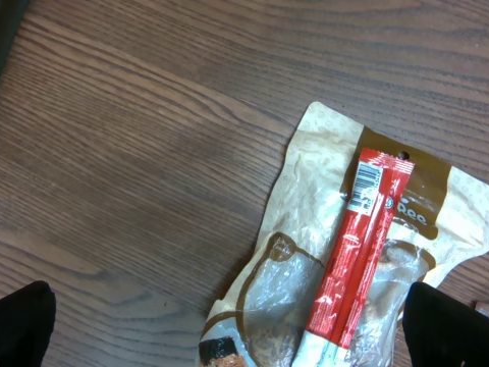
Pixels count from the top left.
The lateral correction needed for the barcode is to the right.
